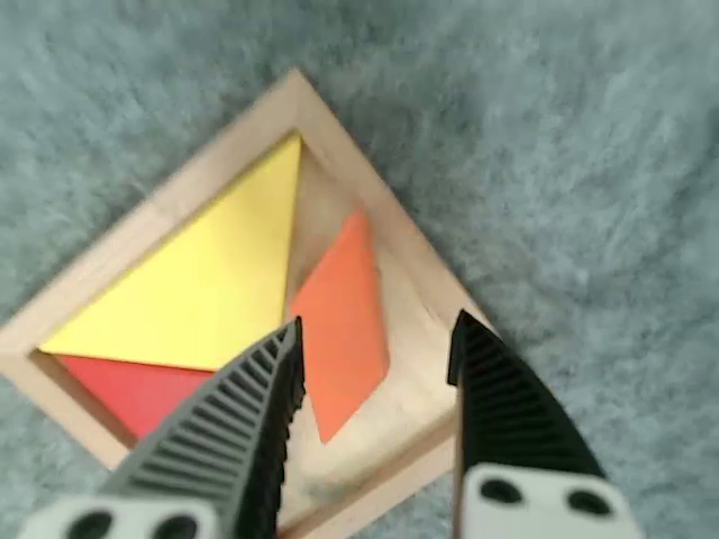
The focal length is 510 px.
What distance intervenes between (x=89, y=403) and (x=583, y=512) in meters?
0.137

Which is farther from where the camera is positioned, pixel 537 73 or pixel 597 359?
pixel 597 359

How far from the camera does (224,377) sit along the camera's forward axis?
0.101 meters

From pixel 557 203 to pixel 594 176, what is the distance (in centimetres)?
1.1

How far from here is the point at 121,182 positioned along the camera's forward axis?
0.139 meters

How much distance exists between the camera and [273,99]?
0.400 ft

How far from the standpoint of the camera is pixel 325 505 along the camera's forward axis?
17.4cm

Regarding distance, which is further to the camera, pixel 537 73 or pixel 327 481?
pixel 327 481

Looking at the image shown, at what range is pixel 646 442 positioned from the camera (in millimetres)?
167

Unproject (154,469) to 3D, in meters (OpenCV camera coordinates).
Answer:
(-0.031, 0.033, 0.082)

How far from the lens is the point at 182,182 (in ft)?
0.423

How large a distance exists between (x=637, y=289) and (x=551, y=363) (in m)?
0.033

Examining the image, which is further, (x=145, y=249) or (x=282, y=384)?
(x=145, y=249)

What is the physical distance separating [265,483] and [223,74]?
9.5cm

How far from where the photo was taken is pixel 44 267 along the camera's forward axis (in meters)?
0.150

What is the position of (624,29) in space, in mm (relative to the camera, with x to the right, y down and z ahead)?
(64, -54, 119)

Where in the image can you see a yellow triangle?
(212, 288)

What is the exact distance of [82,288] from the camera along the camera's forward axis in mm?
140
